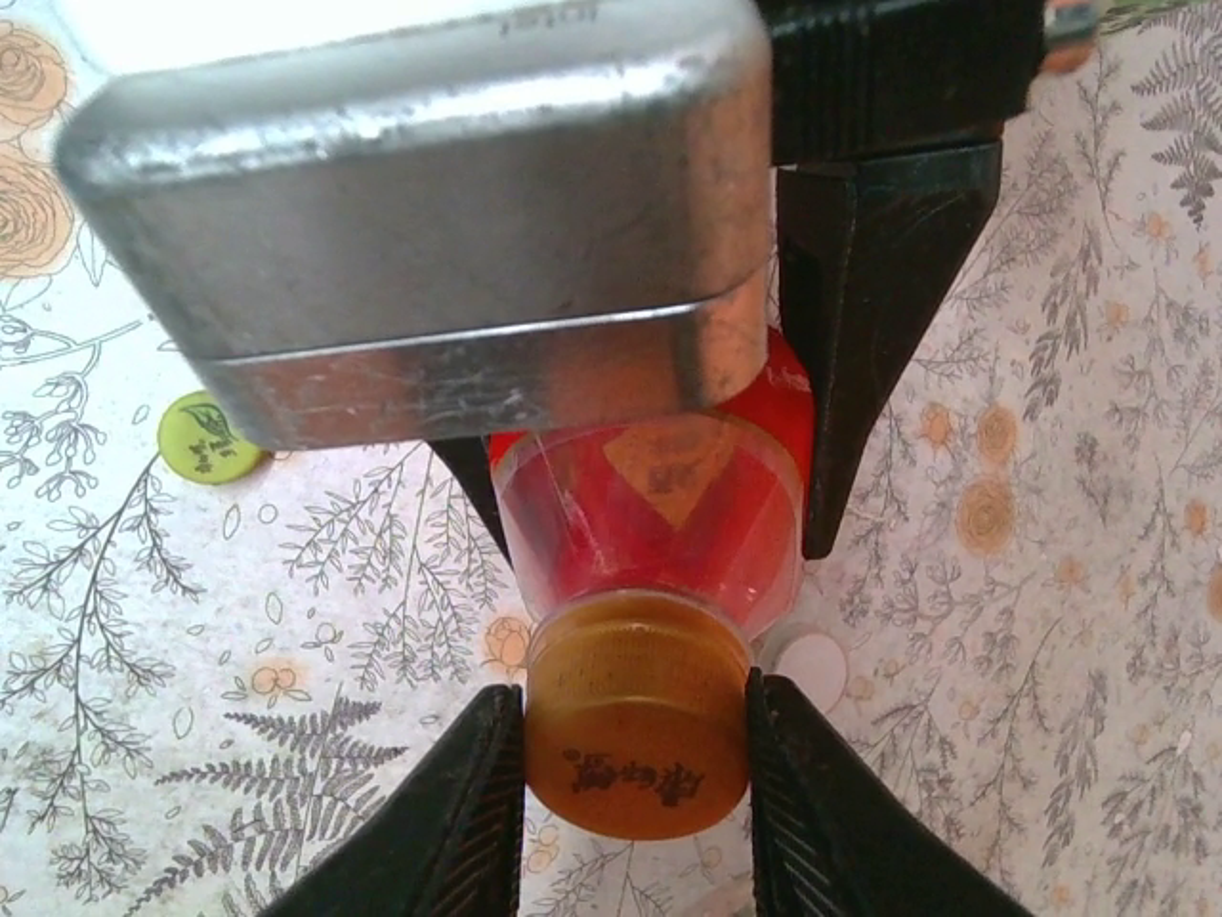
[request] How about the ribbed round orange plastic cap, does it exceed 40 millimetres across? Write 1 for yes and 0 for no.
[reply] 0
